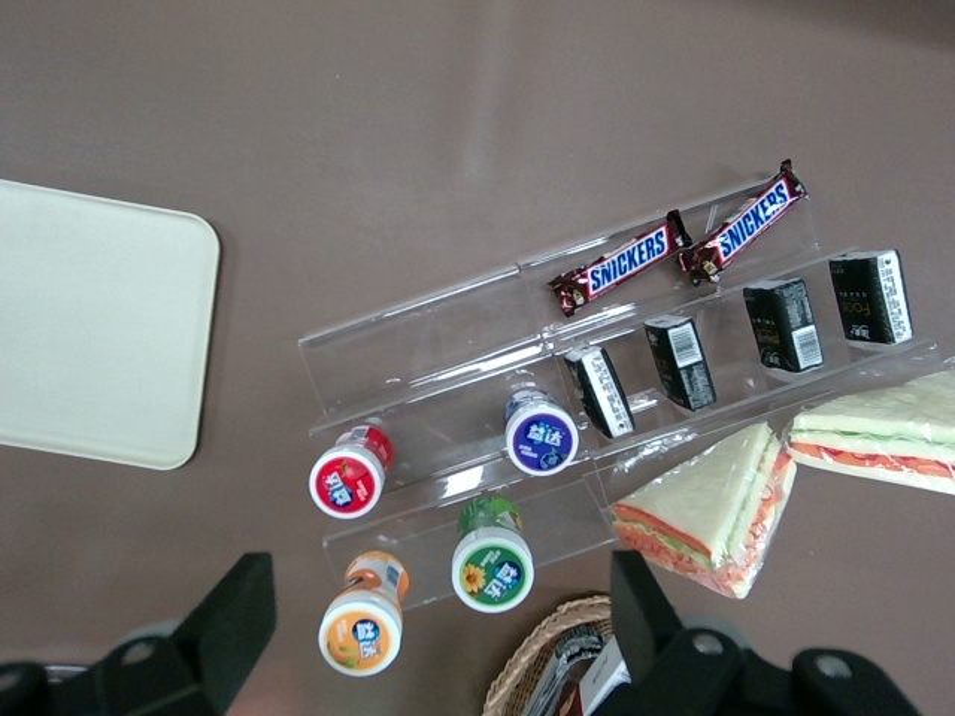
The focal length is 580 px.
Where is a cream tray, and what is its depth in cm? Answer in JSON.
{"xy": [90, 327], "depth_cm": 58.3}
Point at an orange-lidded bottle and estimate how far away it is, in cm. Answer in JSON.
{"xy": [363, 628], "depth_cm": 38.2}
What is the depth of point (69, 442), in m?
0.595
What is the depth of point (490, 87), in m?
0.566
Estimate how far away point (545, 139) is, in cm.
57.2
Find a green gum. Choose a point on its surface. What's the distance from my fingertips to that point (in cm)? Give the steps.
Where the fingertips would meet: at (448, 556), depth ≈ 15.5 cm
Green gum: at (491, 560), depth ≈ 38.2 cm
Ahead = object depth - fingertip depth = 38.2 - 15.5 = 22.7 cm
Right of the fingertips ≈ 1.5 cm
Down from the fingertips ≈ 8.1 cm
Total distance = sqrt(ahead^2 + right^2 + down^2) = sqrt(22.7^2 + 1.5^2 + 8.1^2) = 24.1 cm
